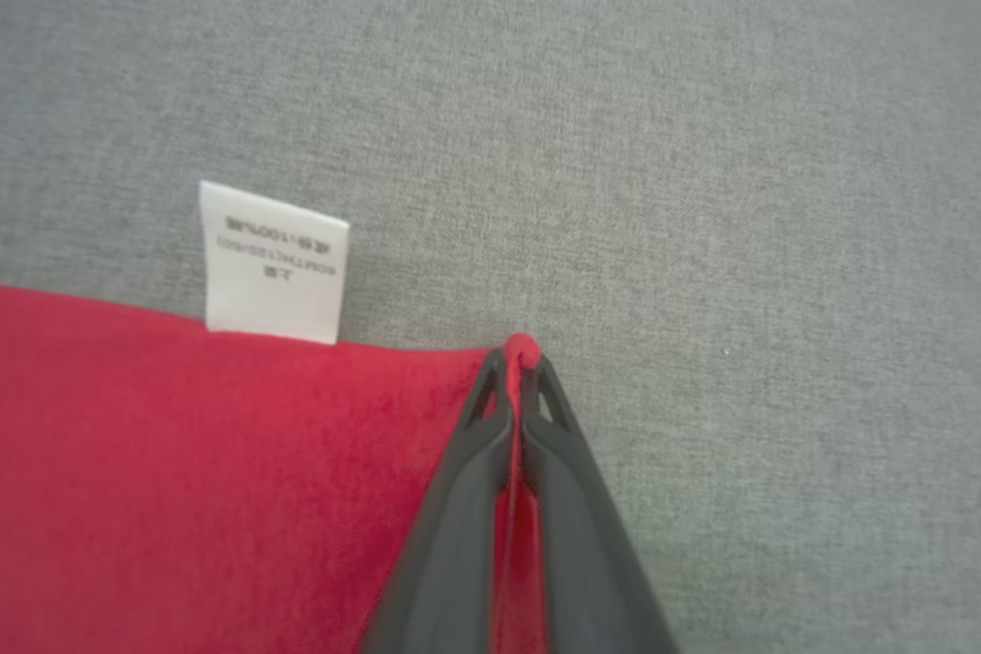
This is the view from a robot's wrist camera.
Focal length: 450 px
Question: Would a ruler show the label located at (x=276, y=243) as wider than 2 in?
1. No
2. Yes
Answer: 1

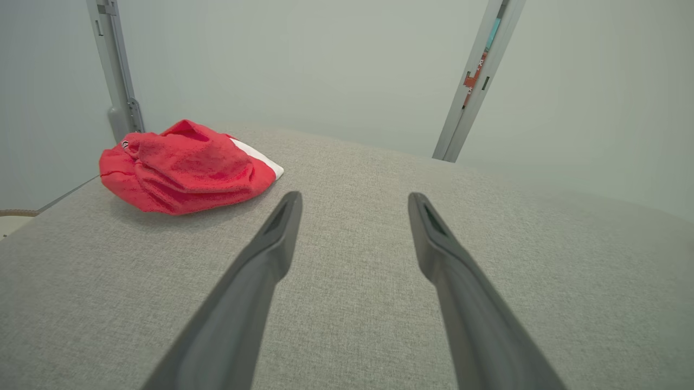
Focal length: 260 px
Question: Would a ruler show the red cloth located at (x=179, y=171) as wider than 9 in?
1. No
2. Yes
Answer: 1

